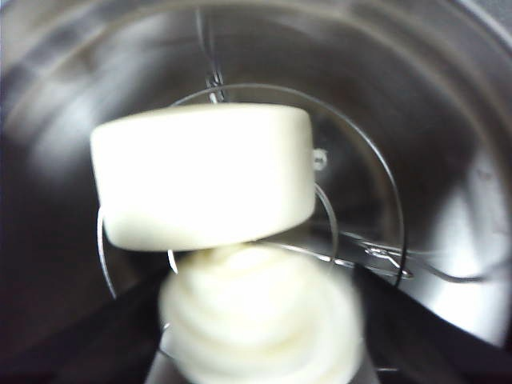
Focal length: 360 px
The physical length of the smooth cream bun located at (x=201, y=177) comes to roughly 5.9cm.
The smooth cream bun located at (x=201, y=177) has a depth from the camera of 8.4cm.
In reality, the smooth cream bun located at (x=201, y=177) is 3.4cm wide.
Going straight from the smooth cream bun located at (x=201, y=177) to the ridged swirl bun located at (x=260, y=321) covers 4.4cm.
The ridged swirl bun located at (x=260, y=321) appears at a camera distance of 9.9cm.
